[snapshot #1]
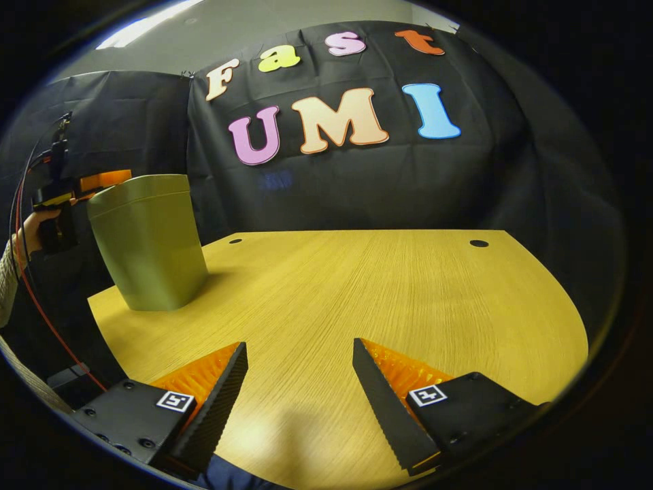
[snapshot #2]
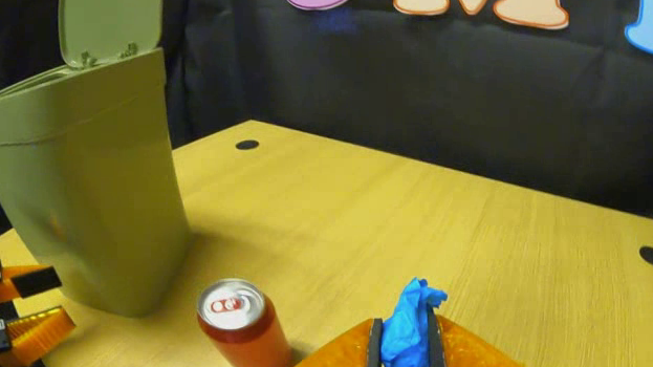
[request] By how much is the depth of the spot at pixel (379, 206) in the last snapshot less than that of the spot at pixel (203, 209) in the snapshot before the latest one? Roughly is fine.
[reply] 54 cm
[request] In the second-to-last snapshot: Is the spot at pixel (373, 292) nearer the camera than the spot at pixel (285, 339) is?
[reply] No
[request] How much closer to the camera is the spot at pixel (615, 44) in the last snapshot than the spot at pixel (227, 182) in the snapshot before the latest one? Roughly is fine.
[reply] 56 cm
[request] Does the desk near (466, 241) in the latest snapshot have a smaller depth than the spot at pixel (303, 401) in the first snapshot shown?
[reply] No
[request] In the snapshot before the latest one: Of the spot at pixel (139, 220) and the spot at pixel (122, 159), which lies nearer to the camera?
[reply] The spot at pixel (139, 220)
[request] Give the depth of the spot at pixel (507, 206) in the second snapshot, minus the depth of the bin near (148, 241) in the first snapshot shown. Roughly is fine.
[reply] 24 cm
